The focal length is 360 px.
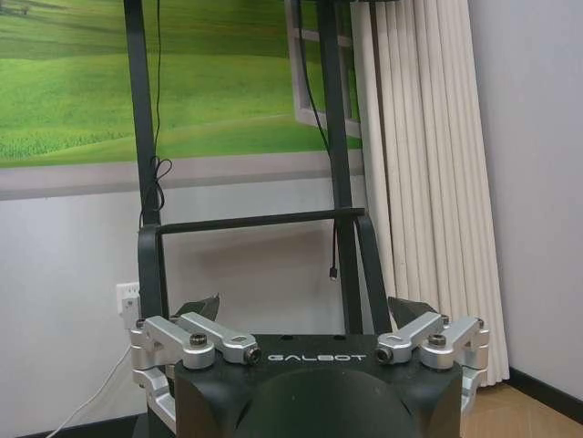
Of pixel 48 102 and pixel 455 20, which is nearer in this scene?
pixel 48 102

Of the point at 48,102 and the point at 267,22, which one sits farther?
the point at 267,22

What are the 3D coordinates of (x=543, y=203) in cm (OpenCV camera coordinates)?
(69.1, -4.9, 94.5)

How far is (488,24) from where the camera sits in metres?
1.052

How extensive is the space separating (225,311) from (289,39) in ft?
2.814

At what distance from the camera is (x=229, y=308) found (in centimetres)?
106.5

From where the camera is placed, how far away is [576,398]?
913 mm

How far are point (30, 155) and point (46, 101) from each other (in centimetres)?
15.3

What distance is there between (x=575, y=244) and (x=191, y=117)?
3.525ft

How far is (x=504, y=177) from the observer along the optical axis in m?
1.053

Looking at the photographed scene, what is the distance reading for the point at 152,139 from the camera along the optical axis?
88.6cm

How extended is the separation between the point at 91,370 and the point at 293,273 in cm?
63.2

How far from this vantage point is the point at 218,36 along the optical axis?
106.0cm

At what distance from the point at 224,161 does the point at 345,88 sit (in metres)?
0.457

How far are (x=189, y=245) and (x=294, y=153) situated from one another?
1.379 ft

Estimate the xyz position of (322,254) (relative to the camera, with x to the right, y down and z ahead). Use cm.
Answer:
(11.7, 10.4, 112.9)

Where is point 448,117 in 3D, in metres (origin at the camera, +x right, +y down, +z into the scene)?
(0.484, -0.310, 1.053)

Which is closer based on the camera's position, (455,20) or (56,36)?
(56,36)

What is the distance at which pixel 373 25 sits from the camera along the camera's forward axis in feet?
3.416

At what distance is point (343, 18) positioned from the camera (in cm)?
112.8

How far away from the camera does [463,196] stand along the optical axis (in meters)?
1.058
